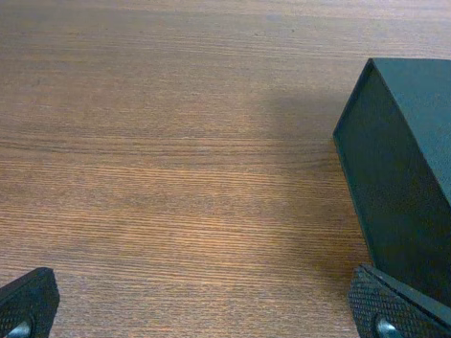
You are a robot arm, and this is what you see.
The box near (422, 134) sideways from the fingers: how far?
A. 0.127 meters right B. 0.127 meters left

A

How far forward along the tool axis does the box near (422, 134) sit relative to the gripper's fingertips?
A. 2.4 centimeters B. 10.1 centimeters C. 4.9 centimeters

B

